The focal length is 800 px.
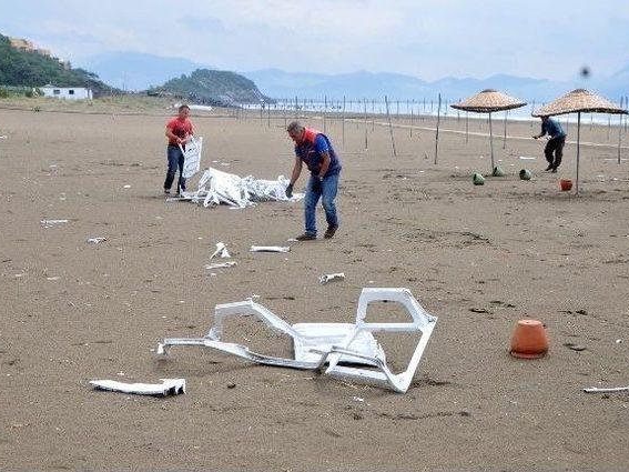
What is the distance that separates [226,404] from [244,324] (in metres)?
1.82

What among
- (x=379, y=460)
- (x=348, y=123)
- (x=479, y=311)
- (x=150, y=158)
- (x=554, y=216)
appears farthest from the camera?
(x=348, y=123)

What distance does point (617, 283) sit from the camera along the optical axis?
7953mm

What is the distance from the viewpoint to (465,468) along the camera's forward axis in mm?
3959

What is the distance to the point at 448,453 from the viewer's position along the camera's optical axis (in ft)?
13.5

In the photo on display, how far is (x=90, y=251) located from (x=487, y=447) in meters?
6.55

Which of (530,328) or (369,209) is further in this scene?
(369,209)

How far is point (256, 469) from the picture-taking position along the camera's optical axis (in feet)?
12.8

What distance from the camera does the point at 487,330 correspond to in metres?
6.35

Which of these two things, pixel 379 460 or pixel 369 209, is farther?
pixel 369 209

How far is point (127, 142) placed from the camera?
30.2 metres

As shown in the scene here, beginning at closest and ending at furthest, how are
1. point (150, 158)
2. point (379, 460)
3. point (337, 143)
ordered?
point (379, 460)
point (150, 158)
point (337, 143)

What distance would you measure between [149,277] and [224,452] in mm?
4390

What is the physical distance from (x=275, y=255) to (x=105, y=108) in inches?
2294

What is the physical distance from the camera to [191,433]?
14.1ft

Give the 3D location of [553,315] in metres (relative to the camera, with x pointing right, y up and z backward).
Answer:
(2.01, -0.67, -6.76)

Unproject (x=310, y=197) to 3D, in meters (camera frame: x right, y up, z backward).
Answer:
(-0.06, 0.51, -10.52)

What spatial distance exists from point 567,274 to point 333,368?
4.13 metres

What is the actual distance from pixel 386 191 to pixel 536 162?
9.85m

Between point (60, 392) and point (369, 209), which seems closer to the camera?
point (60, 392)

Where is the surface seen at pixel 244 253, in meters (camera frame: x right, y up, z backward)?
(-0.84, -0.21, -9.59)

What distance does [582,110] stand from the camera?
15.2 meters

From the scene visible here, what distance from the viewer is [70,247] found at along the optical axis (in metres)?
9.85
